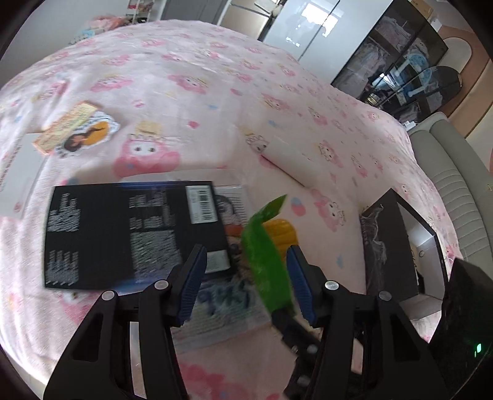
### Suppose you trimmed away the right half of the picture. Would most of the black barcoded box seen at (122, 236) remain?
Yes.

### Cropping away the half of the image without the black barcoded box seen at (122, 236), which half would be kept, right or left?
Left.

